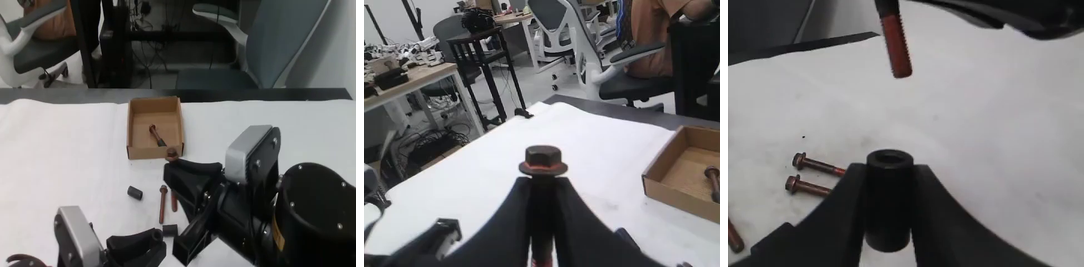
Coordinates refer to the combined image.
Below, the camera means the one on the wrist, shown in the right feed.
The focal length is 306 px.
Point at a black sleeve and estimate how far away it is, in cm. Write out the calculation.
Location: (888, 211)
Edges: (888, 252), (890, 149)
Span in pixels = sqrt((890 - 888)^2 + (252 - 149)^2) = 103 px
True span: about 3.7 cm
Depth = focal length * true span / span in pixels = 306 * 3.7 / 103 = 11.0 cm
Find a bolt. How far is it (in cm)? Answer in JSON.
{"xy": [895, 45], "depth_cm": 12.8}
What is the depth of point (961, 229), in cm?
7.4
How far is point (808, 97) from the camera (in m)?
0.49
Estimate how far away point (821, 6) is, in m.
1.02
